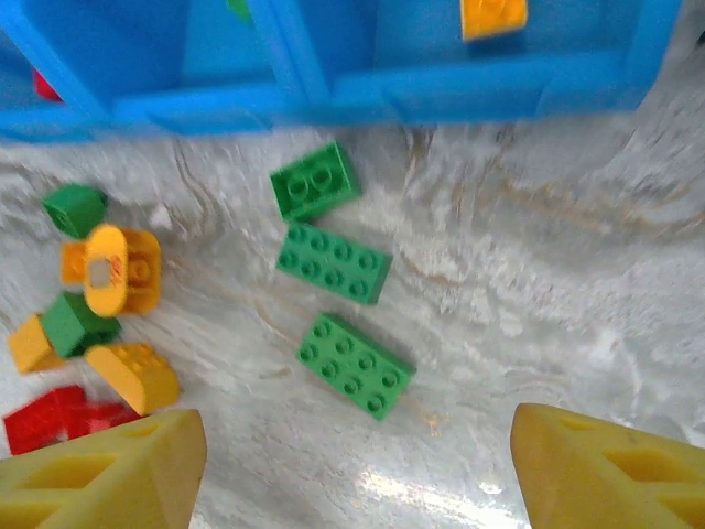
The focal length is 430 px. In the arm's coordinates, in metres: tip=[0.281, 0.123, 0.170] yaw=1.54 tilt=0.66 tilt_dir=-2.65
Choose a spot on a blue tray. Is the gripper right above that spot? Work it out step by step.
Blue tray: pixel (136, 66)
Going straight down, the gripper lands at: (458, 357)
Gap right in the image ~ -0.194 m
Gap up in the image ~ 0.191 m
Image right, in the arm's axes = (cos(yaw), sin(yaw)) = (cos(1.54), sin(1.54)) = (0.031, 1.000)
Image up, in the arm's axes = (-sin(yaw), cos(yaw)) = (-1.000, 0.031)
Move = gap right * image right + gap up * image up = -0.194 * (0.031, 1.000) + 0.191 * (-1.000, 0.031) = (-0.197, -0.188) m
New position = tip + move = (0.281, 0.123) + (-0.197, -0.188) = (0.084, -0.065) m
Distance to move = sqrt((-0.197)**2 + (-0.188)**2) = 0.272 m
Lined up (within 0.02 m)? 0.272 >= 0.02, so no
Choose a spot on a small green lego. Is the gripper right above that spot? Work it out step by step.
Small green lego: pixel (320, 182)
Going straight down, the gripper lands at: (458, 357)
Gap right in the image ~ -0.074 m
Gap up in the image ~ 0.104 m
Image right, in the arm's axes = (cos(yaw), sin(yaw)) = (cos(1.54), sin(1.54)) = (0.031, 1.000)
Image up, in the arm's axes = (-sin(yaw), cos(yaw)) = (-1.000, 0.031)
Move = gap right * image right + gap up * image up = -0.074 * (0.031, 1.000) + 0.104 * (-1.000, 0.031) = (-0.106, -0.071) m
New position = tip + move = (0.281, 0.123) + (-0.106, -0.071) = (0.175, 0.052) m
Distance to move = sqrt((-0.106)**2 + (-0.071)**2) = 0.128 m
Lined up (within 0.02 m)? 0.128 >= 0.02, so no
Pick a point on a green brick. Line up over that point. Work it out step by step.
Green brick: pixel (334, 263)
Going straight down, the gripper lands at: (458, 357)
Gap right in the image ~ -0.066 m
Gap up in the image ~ 0.054 m
Image right, in the arm's axes = (cos(yaw), sin(yaw)) = (cos(1.54), sin(1.54)) = (0.031, 1.000)
Image up, in the arm's axes = (-sin(yaw), cos(yaw)) = (-1.000, 0.031)
Move = gap right * image right + gap up * image up = -0.066 * (0.031, 1.000) + 0.054 * (-1.000, 0.031) = (-0.056, -0.064) m
New position = tip + move = (0.281, 0.123) + (-0.056, -0.064) = (0.225, 0.059) m
Distance to move = sqrt((-0.056)**2 + (-0.064)**2) = 0.085 m
Lined up already (within 0.02 m)? 0.085 >= 0.02, so no
